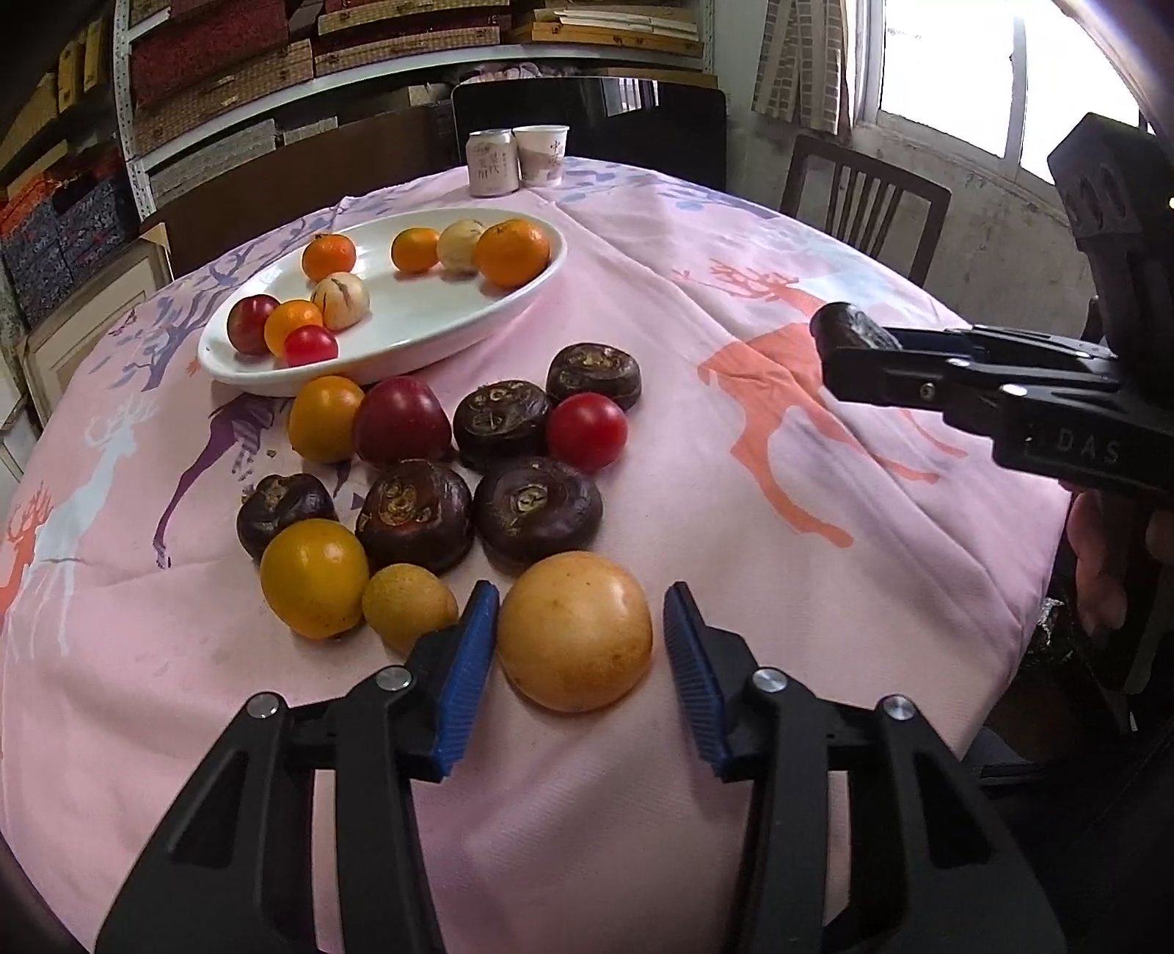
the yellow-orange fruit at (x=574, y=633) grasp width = 1.6 inches
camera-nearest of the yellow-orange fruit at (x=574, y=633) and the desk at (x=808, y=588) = The yellow-orange fruit
